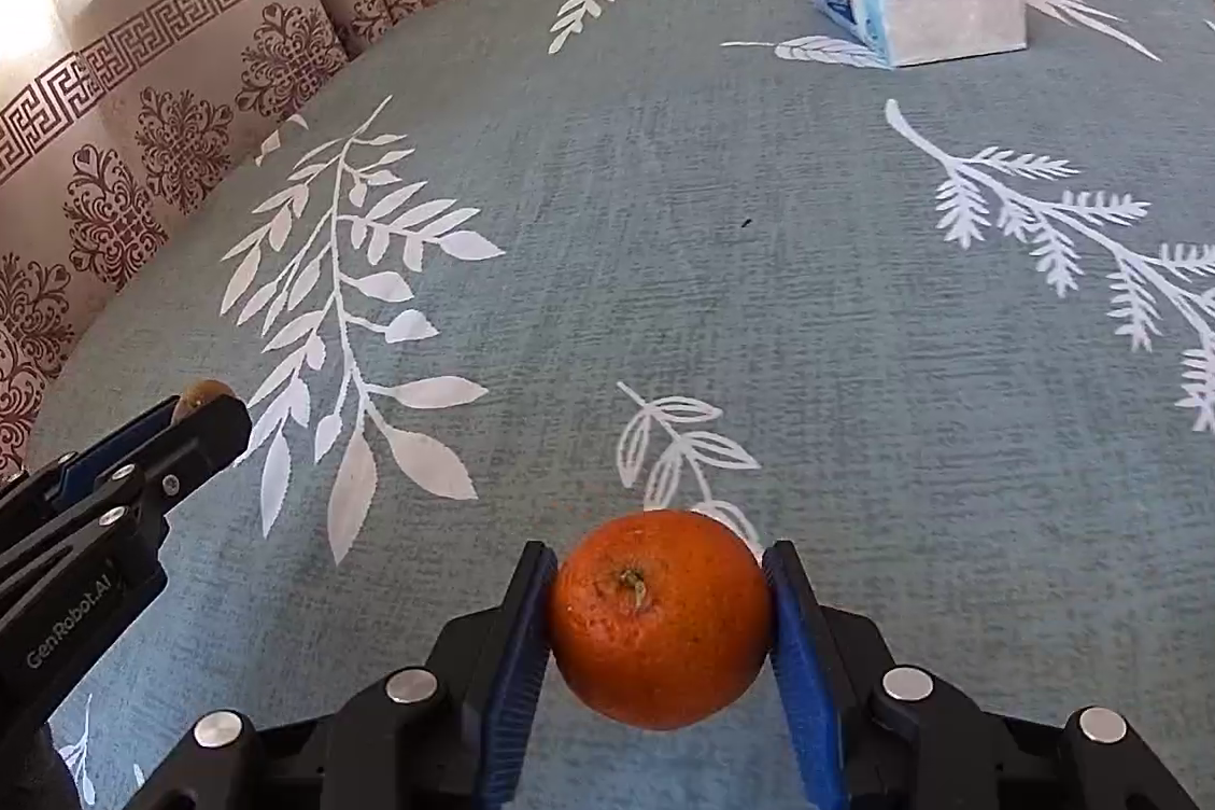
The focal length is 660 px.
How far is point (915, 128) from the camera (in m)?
0.27
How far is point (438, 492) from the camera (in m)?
0.20
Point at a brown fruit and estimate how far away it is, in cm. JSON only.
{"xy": [206, 395], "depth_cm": 16.6}
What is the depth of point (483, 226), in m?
0.29
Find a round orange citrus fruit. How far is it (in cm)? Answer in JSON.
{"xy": [661, 619], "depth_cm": 9.7}
